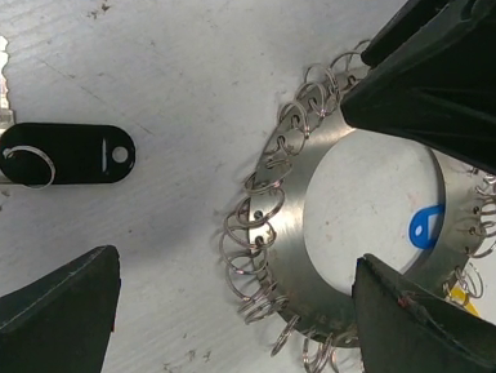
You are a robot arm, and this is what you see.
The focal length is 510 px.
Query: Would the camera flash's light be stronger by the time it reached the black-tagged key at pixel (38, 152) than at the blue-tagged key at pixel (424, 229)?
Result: yes
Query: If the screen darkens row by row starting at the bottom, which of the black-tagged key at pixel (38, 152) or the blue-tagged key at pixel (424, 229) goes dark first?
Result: the blue-tagged key
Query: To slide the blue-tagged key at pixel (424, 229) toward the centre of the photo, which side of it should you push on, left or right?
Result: right
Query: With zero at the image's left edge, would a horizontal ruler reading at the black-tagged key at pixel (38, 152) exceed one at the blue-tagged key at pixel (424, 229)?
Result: no
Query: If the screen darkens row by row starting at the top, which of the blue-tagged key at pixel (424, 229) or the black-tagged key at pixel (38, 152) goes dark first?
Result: the black-tagged key
